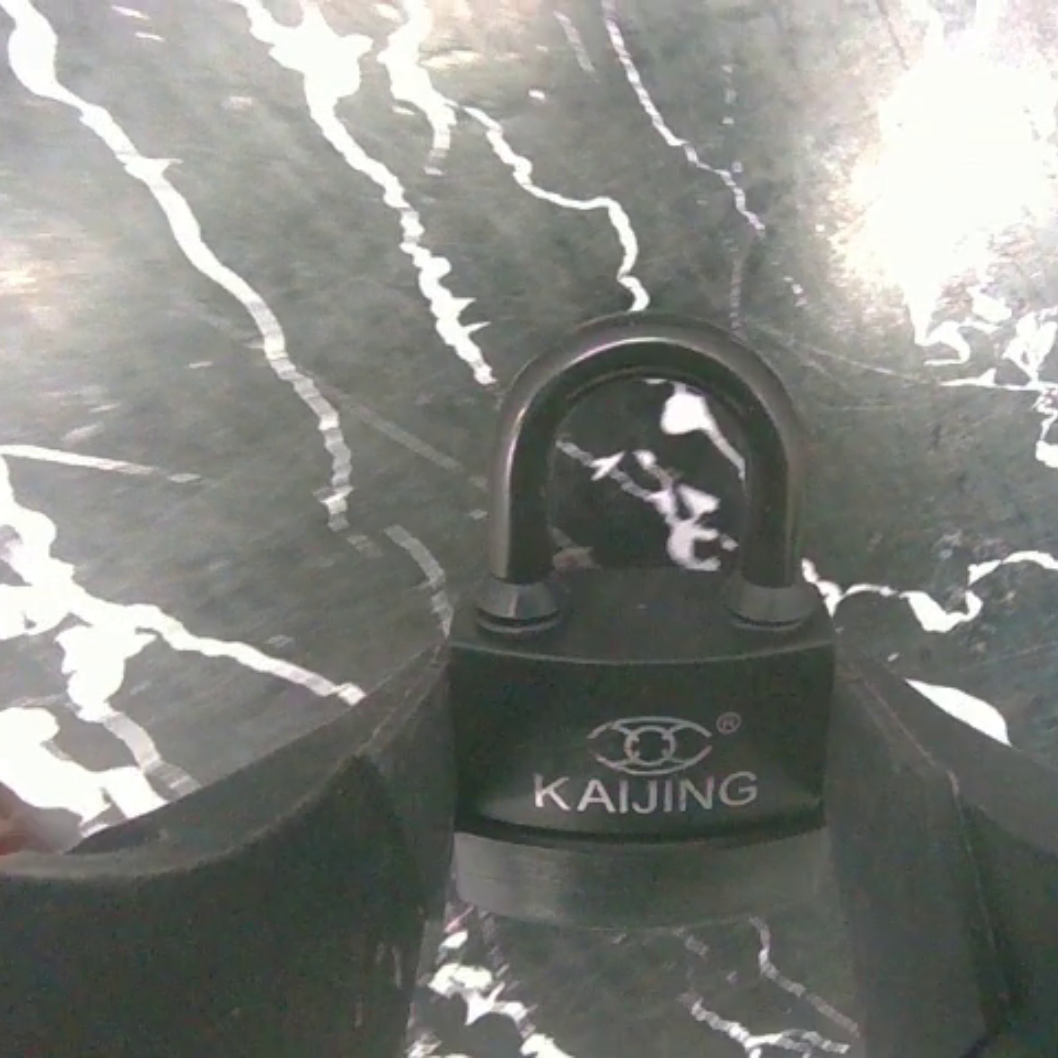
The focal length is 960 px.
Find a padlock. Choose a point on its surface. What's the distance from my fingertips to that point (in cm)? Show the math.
Where the fingertips would meet: at (648, 661), depth ≈ 14.9 cm
Padlock: at (642, 677), depth ≈ 12.9 cm
Ahead = object depth − fingertip depth = 12.9 − 14.9 = -2.0 cm
Right of the fingertips ≈ -0.1 cm
Down from the fingertips ≈ 0.0 cm
Straight-line distance = √(ahead² + right² + down²) = √((-2.0)² + (-0.1)² + 0.0²) = 2.0 cm
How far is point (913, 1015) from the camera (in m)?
0.094
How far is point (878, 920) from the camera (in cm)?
10.8
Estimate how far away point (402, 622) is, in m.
0.165
